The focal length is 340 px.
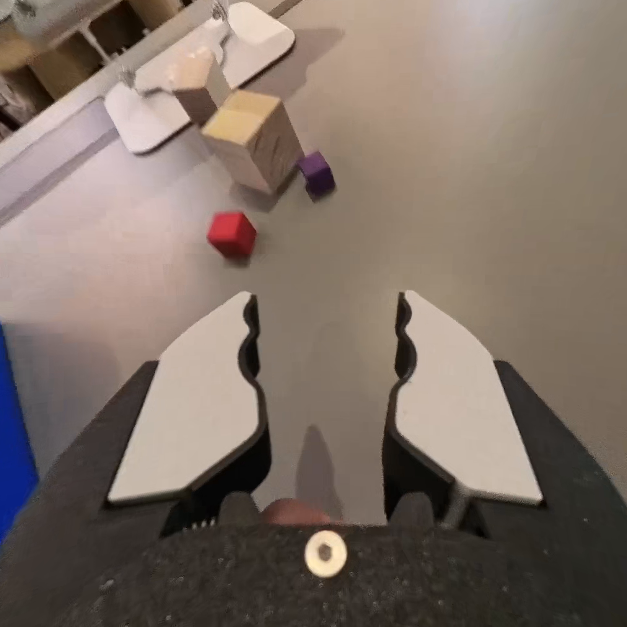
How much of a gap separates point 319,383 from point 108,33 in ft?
5.397

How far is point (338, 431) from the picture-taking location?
0.198m

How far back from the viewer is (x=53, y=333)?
31.1cm

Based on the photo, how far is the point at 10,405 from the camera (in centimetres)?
27.6

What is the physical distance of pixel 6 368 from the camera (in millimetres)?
303

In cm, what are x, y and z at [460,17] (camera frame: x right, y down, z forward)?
(14.0, -27.7, 31.5)

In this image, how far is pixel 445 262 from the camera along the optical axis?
0.722 feet

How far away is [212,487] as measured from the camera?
0.211 ft

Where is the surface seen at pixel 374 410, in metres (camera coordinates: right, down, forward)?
(0.037, 0.058, 0.197)

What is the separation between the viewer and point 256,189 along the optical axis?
0.305 meters

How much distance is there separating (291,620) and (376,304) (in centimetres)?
19.3

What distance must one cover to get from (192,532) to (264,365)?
0.593 ft

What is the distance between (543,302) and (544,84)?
0.187 m

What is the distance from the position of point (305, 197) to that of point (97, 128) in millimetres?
332

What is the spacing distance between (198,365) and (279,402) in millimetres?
135

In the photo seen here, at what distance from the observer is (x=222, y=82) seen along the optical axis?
35.4 centimetres

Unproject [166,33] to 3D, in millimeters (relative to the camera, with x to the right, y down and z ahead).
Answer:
(-203, -390, 492)

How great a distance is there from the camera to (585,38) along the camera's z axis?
0.259 meters
